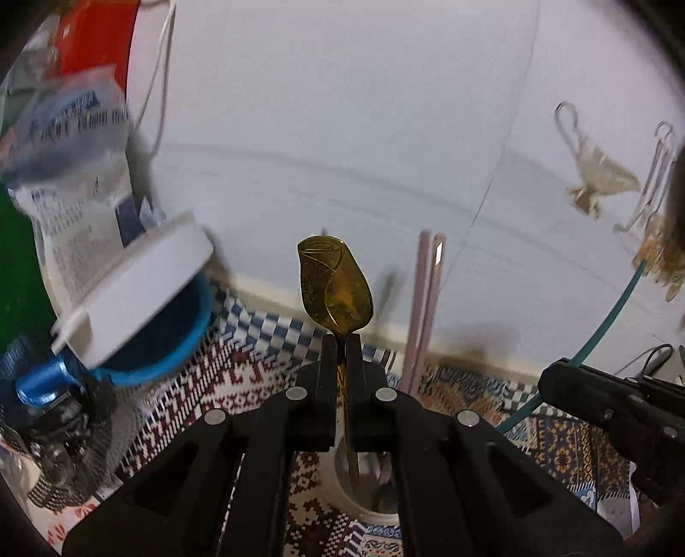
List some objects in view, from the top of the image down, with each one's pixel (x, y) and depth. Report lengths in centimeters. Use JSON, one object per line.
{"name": "pink chopstick", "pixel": [439, 240], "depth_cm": 16.2}
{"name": "pink chopstick", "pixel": [419, 294], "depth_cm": 16.6}
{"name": "blue plastic basin", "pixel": [170, 339], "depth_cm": 21.9}

